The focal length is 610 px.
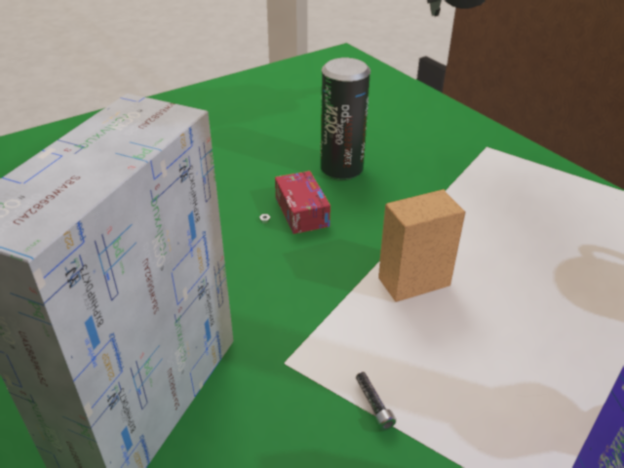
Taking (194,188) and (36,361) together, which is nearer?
(36,361)

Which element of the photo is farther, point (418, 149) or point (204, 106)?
point (204, 106)

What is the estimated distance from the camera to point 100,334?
351mm

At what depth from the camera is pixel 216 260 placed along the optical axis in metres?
0.467

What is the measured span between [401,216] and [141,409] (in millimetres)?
260

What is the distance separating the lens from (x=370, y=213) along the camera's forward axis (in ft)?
2.252

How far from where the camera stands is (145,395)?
418mm

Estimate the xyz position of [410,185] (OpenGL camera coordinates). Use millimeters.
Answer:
(117, 57, -729)

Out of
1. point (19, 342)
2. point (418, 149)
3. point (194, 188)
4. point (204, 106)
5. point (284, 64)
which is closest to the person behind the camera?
point (19, 342)

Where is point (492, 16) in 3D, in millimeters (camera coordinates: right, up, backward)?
(332, 400, -1128)

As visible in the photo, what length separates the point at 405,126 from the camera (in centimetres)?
84.0

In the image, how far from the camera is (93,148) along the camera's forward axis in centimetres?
36.1

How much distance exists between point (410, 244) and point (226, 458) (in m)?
0.231

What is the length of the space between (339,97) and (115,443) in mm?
420

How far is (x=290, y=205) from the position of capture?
64.6 cm

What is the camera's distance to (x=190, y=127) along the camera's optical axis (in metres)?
0.384

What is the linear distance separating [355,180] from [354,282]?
17.6 centimetres
